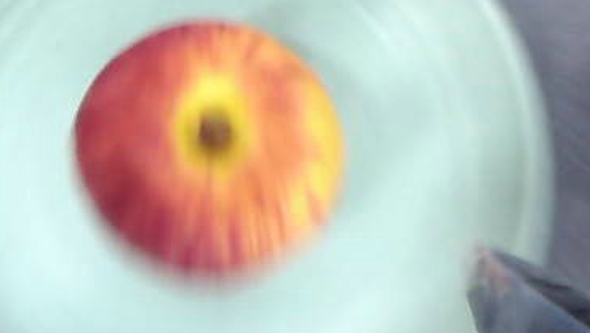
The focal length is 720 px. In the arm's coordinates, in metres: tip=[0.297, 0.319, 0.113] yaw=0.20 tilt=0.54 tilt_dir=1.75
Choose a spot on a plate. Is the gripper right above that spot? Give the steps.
Plate: pixel (18, 26)
Going straight down, the gripper lands at: (218, 256)
Error right in the image ≈ -0.066 m
Error up in the image ≈ 0.075 m
Image right, in the arm's axes = (cos(yaw), sin(yaw)) = (cos(0.20), sin(0.20)) = (0.980, 0.199)
Image up, in the arm's axes = (-sin(yaw), cos(yaw)) = (-0.199, 0.980)
Move = error right * image right + error up * image up = -0.066 * (0.980, 0.199) + 0.075 * (-0.199, 0.980) = (-0.080, 0.060) m
Goal = tip + move = (0.297, 0.319) + (-0.080, 0.060) = (0.217, 0.379) m
Distance to move = sqrt((-0.080)^2 + 0.060^2) = 0.100 m
Lined up (within 0.02 m)? 0.100 >= 0.02, so no
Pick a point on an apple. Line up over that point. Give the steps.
Apple: pixel (210, 146)
Going straight down, the gripper lands at: (218, 256)
Error right in the image ≈ -0.002 m
Error up in the image ≈ 0.025 m
Image right, in the arm's axes = (cos(yaw), sin(yaw)) = (cos(0.20), sin(0.20)) = (0.980, 0.199)
Image up, in the arm's axes = (-sin(yaw), cos(yaw)) = (-0.199, 0.980)
Move = error right * image right + error up * image up = -0.002 * (0.980, 0.199) + 0.025 * (-0.199, 0.980) = (-0.007, 0.024) m
Goal = tip + move = (0.297, 0.319) + (-0.007, 0.024) = (0.290, 0.343) m
Distance to move = sqrt((-0.007)^2 + 0.024^2) = 0.025 m
Lined up to begin with (within 0.02 m)? 0.025 >= 0.02, so no
